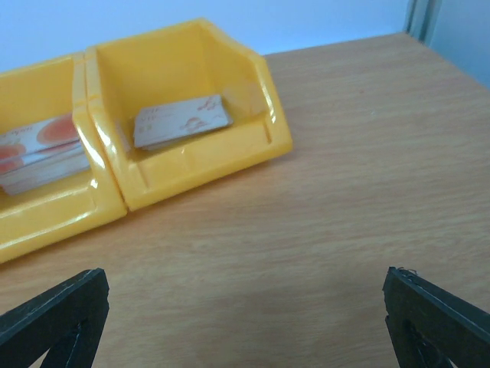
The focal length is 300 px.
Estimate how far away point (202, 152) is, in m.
0.201
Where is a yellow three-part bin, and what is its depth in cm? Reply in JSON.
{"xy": [187, 60], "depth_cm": 31.0}
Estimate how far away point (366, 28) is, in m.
0.429
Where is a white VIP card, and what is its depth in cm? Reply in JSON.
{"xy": [164, 123], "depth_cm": 29.0}
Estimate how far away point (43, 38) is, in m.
0.404
